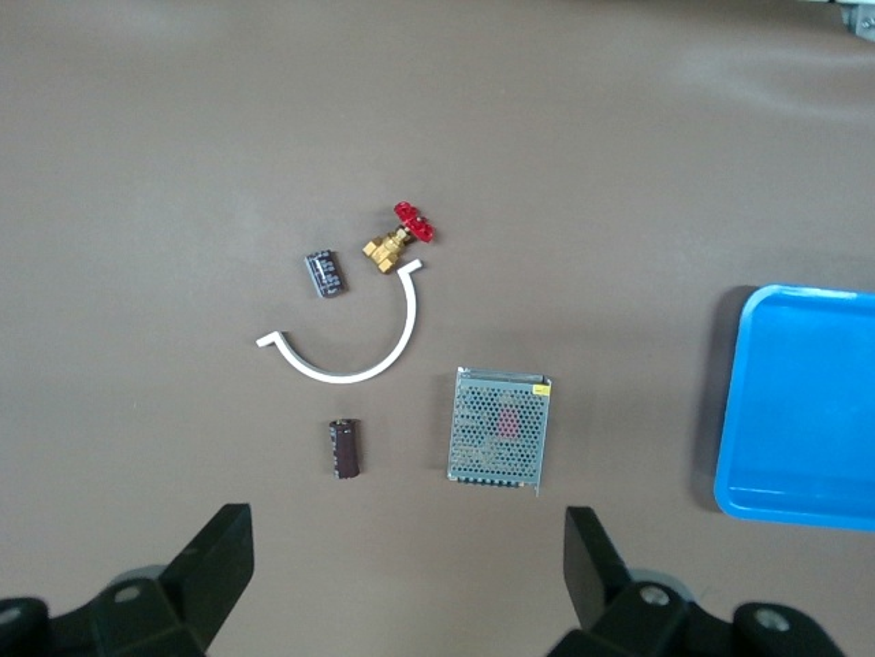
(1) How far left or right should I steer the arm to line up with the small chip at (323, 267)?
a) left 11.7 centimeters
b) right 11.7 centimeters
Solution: a
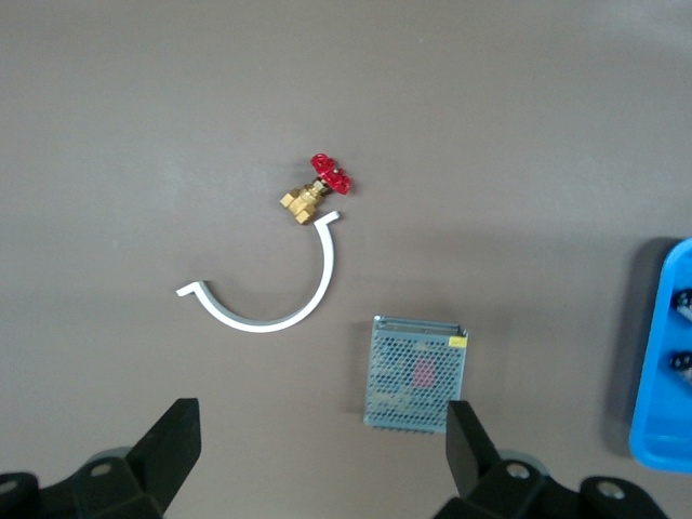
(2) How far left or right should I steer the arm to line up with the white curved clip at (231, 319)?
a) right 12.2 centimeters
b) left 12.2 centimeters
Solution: b
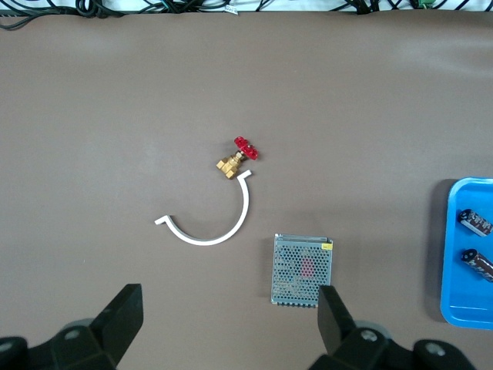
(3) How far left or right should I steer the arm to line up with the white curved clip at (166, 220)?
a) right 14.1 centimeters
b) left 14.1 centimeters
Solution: b
